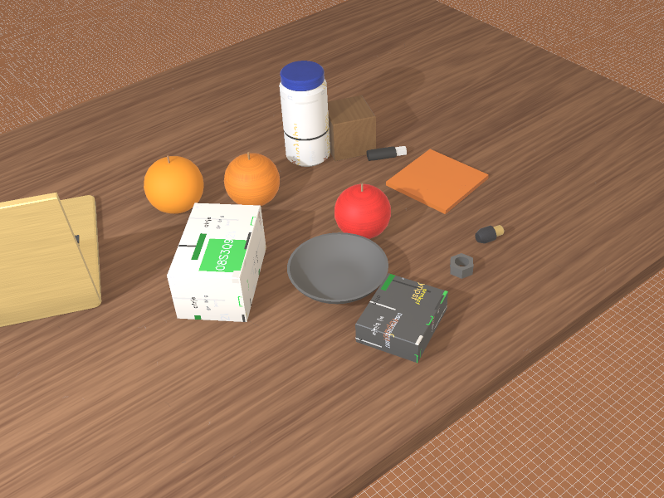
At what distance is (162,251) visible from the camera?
987mm

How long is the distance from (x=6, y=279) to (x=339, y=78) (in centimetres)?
64.4

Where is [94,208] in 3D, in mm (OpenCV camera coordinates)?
(-308, -52, 1038)

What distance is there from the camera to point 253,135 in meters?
1.17

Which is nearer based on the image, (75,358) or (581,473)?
(75,358)

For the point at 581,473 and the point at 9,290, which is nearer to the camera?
the point at 9,290

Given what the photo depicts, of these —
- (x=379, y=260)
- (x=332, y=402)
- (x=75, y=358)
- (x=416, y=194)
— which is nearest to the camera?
(x=332, y=402)

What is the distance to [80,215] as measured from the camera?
102.7 cm

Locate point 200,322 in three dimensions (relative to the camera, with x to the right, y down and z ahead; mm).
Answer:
(-147, 82, 894)

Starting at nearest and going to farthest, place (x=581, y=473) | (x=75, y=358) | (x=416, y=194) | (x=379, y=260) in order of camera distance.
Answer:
(x=75, y=358)
(x=379, y=260)
(x=416, y=194)
(x=581, y=473)

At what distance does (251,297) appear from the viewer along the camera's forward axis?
2.973 ft

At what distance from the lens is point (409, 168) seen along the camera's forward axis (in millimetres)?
1083

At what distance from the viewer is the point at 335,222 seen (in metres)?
1.01

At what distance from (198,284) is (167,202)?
0.18 metres

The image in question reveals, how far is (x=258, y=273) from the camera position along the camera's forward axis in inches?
37.08

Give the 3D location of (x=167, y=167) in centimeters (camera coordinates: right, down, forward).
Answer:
(-20.5, -10.2, 100.0)

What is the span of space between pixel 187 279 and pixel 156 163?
219mm

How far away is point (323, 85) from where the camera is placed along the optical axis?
1.04 m

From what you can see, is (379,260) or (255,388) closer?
(255,388)

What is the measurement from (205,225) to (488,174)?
38.9 cm

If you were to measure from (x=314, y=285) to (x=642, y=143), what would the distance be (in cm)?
52.4

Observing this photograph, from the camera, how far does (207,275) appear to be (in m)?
0.85

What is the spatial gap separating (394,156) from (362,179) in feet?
0.21
